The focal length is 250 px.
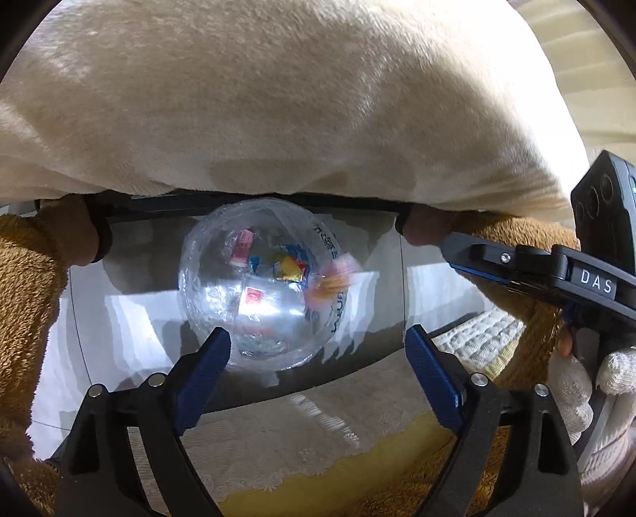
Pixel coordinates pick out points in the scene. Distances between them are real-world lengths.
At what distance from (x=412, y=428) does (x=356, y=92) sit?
357 millimetres

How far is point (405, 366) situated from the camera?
42.7 centimetres

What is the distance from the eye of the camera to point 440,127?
0.092 m

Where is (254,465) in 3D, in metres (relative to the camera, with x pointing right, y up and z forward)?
(-0.075, -0.229, 0.205)

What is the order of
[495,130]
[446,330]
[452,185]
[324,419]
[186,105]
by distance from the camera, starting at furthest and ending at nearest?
[446,330] → [324,419] → [452,185] → [495,130] → [186,105]

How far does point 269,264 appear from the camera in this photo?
438 millimetres

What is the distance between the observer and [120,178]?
0.094 m

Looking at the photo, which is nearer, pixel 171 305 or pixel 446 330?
pixel 171 305

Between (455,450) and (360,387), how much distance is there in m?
0.380

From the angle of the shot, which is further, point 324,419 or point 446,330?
point 446,330

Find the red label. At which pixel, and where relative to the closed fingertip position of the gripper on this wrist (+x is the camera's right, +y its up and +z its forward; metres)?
(254, 296), offset (-0.115, -0.021, 0.294)

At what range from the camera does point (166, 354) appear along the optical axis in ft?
1.253

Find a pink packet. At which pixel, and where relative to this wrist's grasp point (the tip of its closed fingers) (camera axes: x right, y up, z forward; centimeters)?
[334, 278], offset (2.4, 1.4, 25.9)

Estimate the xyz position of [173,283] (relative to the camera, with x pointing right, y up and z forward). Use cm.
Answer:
(-26.4, -3.3, 38.9)

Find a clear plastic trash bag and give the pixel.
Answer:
[223, 278]

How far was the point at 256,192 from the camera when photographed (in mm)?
163

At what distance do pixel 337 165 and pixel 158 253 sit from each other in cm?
38.9

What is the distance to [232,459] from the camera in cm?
21.1

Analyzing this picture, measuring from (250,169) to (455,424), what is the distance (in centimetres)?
14.8

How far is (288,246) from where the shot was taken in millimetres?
442
